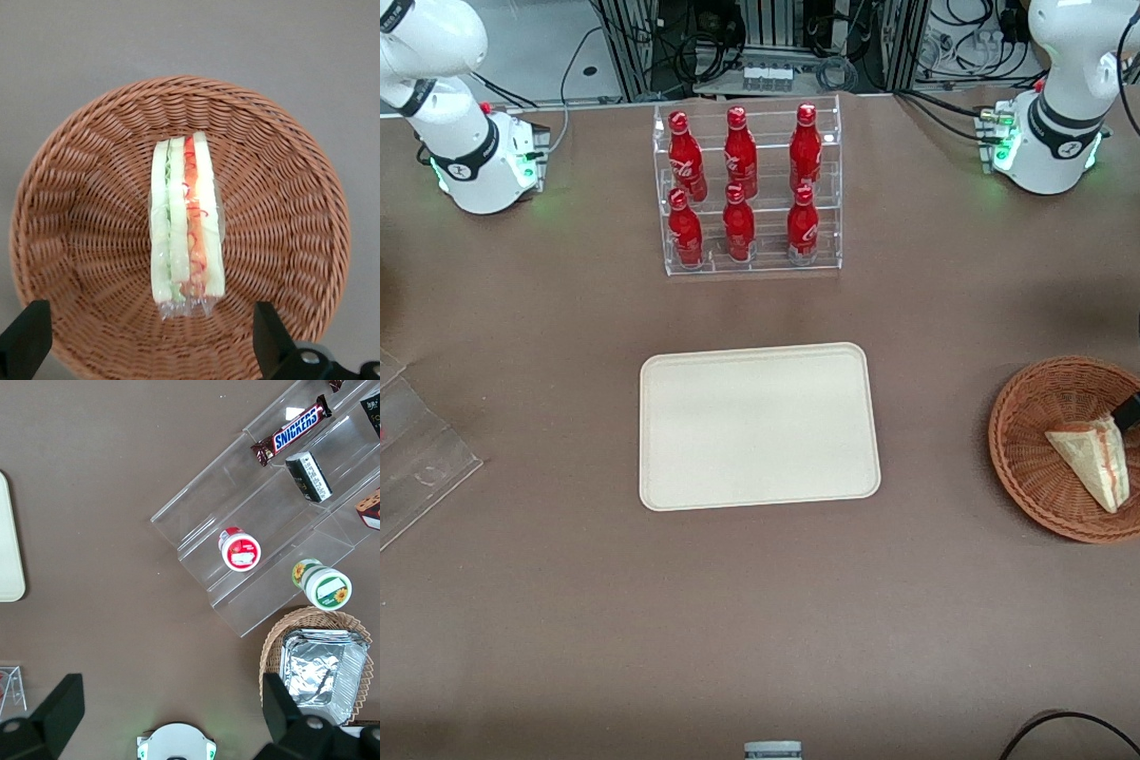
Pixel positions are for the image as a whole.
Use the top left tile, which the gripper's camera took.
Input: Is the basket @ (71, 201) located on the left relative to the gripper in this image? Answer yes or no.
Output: yes
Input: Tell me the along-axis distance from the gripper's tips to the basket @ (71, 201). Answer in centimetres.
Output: 17.5 centimeters
